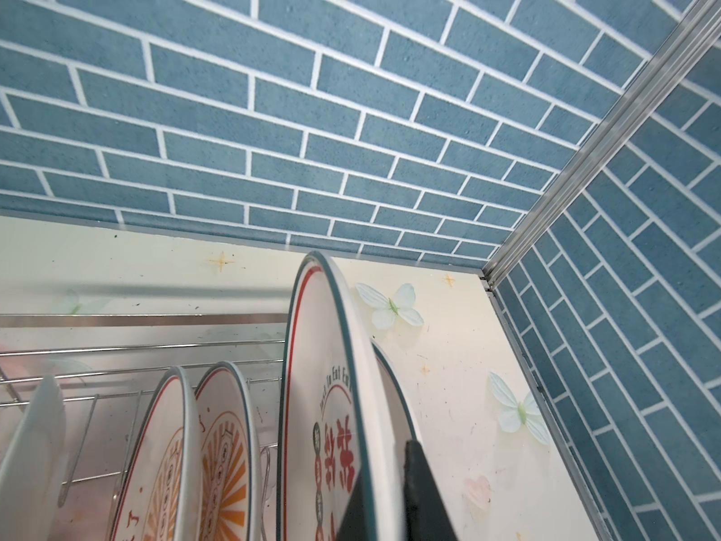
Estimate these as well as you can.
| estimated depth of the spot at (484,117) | 0.41 meters |
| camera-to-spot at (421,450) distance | 0.08 meters |
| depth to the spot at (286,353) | 0.21 meters |
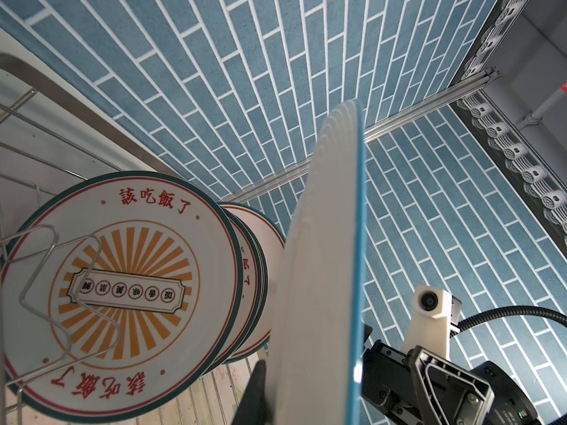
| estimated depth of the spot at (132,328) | 0.18 meters |
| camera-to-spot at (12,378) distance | 0.15 meters |
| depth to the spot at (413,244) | 0.70 meters |
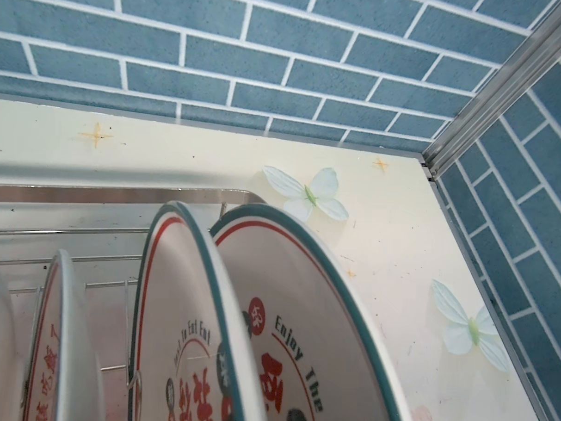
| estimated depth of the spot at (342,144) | 0.52 meters |
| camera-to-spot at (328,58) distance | 0.40 meters |
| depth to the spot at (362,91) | 0.45 meters |
